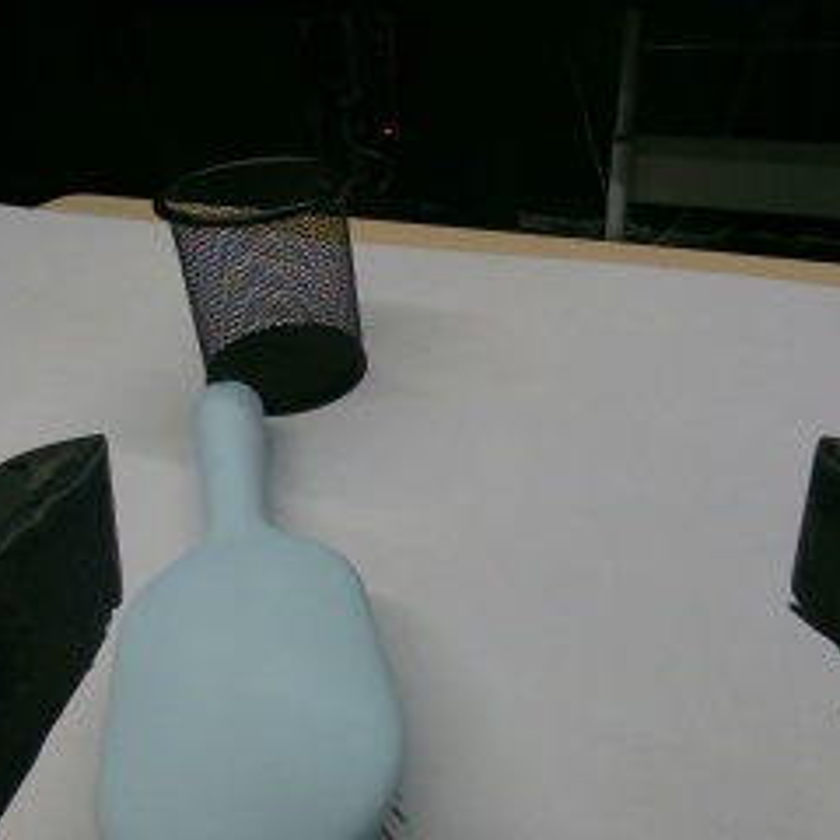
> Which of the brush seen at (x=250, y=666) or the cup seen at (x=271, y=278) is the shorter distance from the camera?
Of the brush seen at (x=250, y=666) and the cup seen at (x=271, y=278), the shallower in depth is the brush.
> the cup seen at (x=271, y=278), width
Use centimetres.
A gripper closing on the cup seen at (x=271, y=278) needs an opening of about 7.2 centimetres.
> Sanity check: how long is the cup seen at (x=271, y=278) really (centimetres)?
The longest side of the cup seen at (x=271, y=278) is approximately 12.4 centimetres.
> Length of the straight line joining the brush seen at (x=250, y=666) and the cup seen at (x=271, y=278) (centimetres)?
The cup seen at (x=271, y=278) lies at a distance from the brush seen at (x=250, y=666) of about 17.9 centimetres.
